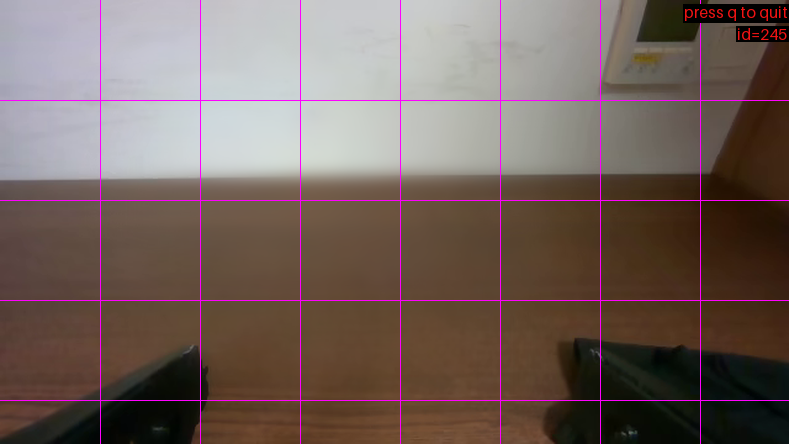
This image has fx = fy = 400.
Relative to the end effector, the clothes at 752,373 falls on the right.
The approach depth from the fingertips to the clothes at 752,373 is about 14.3 cm.
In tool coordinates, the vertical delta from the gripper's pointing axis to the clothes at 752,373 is 14.5 cm down.
